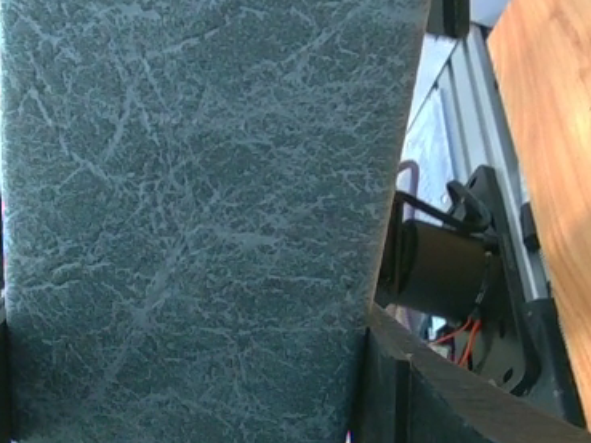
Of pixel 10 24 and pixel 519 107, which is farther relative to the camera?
pixel 519 107

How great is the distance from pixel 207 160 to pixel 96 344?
0.041 meters

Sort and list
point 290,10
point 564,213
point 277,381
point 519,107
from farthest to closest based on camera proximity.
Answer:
point 519,107 > point 564,213 > point 277,381 > point 290,10

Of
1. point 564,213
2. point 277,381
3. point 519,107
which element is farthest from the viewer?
point 519,107

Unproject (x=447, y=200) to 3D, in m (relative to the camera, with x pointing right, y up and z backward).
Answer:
(0.127, 0.018, -0.608)

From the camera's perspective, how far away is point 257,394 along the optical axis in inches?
4.95

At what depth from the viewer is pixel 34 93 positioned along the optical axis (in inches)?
4.27

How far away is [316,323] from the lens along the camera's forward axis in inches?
4.77

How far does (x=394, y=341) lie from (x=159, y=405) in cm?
4.5

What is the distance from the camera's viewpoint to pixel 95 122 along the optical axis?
11.0 cm

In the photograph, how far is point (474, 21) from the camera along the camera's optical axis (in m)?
0.704

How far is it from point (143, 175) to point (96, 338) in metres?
0.032

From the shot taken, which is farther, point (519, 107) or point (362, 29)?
point (519, 107)

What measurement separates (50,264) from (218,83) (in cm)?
4.4

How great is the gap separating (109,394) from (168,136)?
0.050m

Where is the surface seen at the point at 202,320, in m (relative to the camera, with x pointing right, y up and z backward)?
(-0.017, -0.018, -0.121)

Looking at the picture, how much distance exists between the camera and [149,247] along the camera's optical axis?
11.7 centimetres

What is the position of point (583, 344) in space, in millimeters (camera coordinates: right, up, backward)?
(151, -65, -384)

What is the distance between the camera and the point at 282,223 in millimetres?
115

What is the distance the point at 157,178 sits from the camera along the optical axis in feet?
0.370

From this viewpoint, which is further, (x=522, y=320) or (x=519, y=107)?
(x=519, y=107)

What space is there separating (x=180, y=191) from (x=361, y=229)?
0.100ft

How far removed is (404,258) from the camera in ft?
1.541
